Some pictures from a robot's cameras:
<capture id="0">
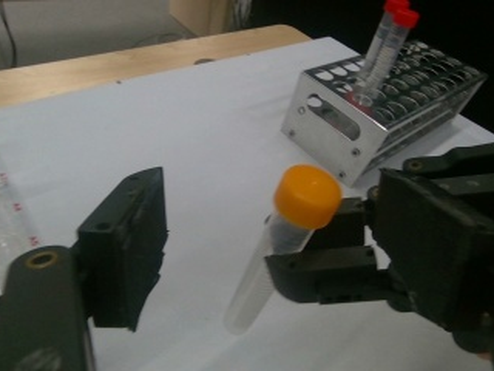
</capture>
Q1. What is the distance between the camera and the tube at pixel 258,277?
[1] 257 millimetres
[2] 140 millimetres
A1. 2

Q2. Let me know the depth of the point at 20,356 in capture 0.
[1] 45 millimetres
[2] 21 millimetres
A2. 1

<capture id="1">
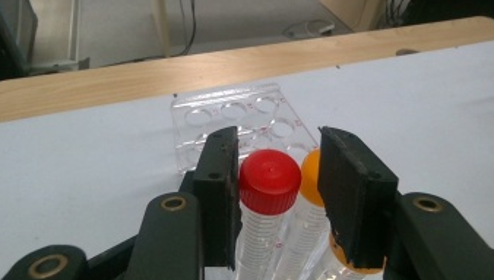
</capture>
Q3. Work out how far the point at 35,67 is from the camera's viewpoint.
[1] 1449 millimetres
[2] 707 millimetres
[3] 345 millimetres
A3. 1

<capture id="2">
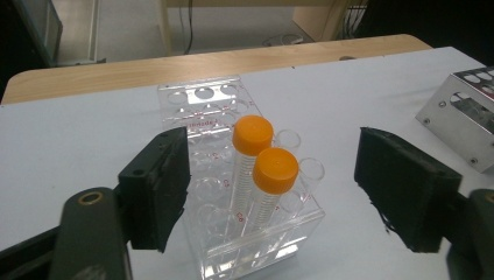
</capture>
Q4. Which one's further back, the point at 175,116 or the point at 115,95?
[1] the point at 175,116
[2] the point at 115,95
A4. 2

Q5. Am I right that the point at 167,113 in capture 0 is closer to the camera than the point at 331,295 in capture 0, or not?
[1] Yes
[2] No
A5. 2

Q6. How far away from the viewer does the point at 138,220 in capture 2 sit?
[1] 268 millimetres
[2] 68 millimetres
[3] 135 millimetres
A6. 2

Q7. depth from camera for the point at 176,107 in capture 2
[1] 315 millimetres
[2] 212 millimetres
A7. 2

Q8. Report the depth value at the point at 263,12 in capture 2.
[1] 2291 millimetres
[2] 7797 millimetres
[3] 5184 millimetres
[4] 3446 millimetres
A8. 1

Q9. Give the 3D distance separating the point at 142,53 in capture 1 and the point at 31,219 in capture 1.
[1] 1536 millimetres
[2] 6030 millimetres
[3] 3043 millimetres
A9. 1

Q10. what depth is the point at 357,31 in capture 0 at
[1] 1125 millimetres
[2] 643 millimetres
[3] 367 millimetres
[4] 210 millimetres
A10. 1

